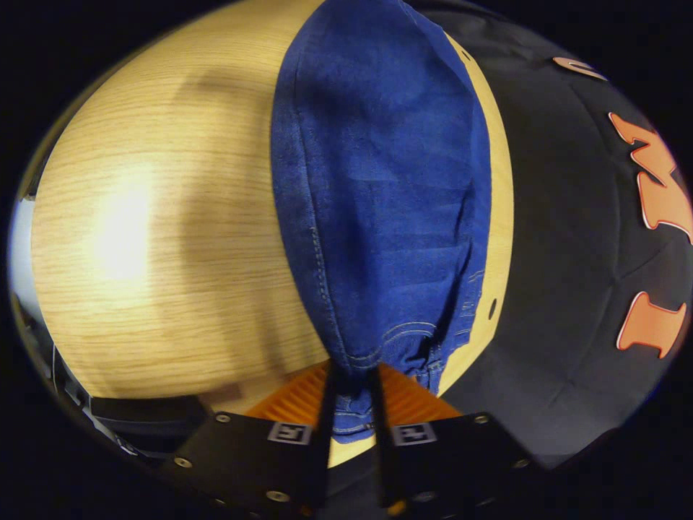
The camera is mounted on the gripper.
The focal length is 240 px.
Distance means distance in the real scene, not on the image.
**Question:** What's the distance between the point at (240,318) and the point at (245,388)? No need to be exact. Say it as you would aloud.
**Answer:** two inches

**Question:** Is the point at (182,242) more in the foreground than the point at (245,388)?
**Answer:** yes

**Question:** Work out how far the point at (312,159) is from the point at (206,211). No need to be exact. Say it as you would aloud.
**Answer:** two inches

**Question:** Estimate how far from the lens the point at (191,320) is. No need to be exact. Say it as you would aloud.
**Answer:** three inches

